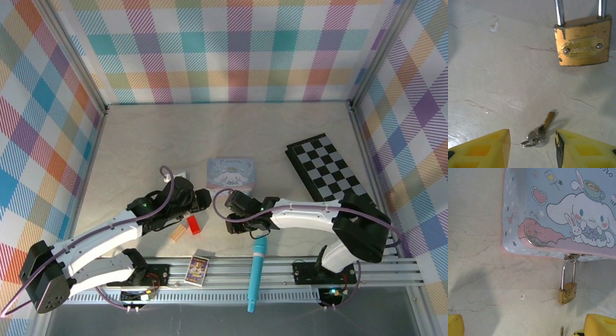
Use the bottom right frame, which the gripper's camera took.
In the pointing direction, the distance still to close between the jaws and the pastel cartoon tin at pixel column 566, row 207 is 0.113 m.
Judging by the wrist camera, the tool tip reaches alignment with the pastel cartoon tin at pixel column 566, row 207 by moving up.
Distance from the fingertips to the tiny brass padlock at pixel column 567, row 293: 0.153 m.
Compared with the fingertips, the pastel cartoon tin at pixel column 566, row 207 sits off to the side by 0.046 m to the right.
